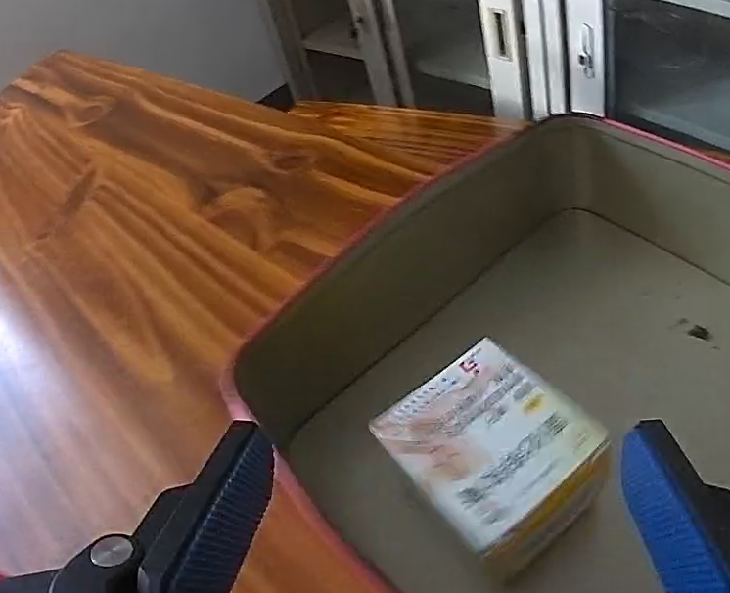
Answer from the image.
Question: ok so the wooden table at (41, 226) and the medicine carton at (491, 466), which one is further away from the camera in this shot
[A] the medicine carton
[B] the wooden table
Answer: [B] the wooden table

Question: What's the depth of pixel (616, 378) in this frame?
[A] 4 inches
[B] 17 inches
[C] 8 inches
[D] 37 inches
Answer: [C] 8 inches

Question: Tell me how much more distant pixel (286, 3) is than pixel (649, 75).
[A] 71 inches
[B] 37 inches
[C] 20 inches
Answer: [C] 20 inches

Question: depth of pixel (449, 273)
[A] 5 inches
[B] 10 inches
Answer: [B] 10 inches

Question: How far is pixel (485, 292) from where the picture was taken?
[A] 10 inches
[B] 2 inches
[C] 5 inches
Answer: [A] 10 inches

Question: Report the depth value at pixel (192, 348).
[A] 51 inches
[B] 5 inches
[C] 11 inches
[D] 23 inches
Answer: [C] 11 inches

